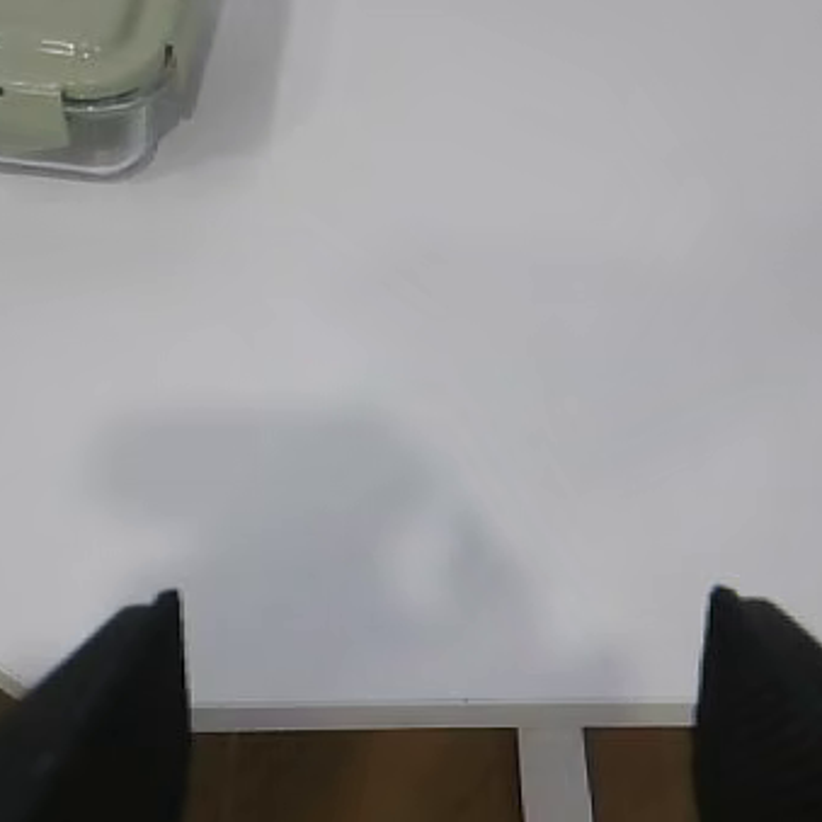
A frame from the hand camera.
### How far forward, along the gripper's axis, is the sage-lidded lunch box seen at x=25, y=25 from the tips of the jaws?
0.30 m

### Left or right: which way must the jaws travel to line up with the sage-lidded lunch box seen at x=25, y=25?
left

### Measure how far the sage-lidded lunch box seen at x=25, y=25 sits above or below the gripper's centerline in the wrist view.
0.03 m up

